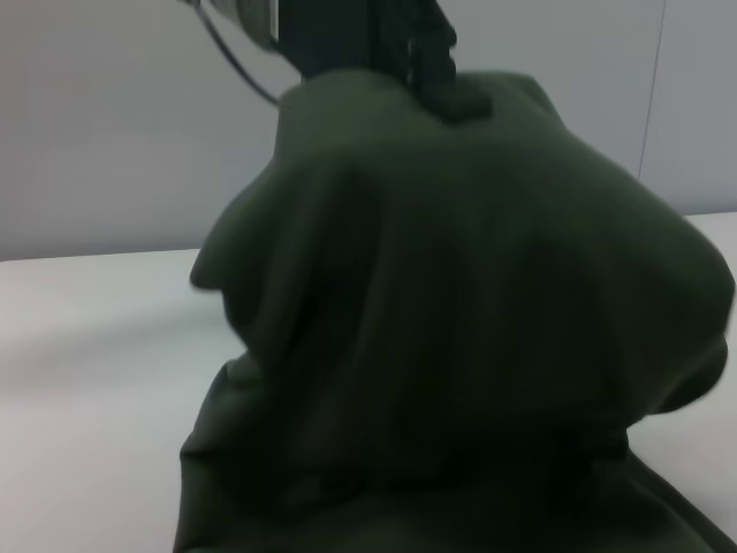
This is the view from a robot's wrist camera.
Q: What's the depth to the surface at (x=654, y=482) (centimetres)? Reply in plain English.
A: The surface at (x=654, y=482) appears at a camera distance of 35.0 centimetres.
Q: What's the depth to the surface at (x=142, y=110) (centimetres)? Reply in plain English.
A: The surface at (x=142, y=110) appears at a camera distance of 71.6 centimetres.
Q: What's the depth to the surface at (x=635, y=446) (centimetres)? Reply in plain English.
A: The surface at (x=635, y=446) appears at a camera distance of 38.9 centimetres.
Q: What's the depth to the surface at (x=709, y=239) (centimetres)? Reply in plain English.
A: The surface at (x=709, y=239) appears at a camera distance of 83.8 centimetres.
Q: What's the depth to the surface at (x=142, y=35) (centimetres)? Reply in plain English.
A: The surface at (x=142, y=35) appears at a camera distance of 69.4 centimetres.
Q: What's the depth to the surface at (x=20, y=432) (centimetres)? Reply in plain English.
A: The surface at (x=20, y=432) appears at a camera distance of 40.0 centimetres.
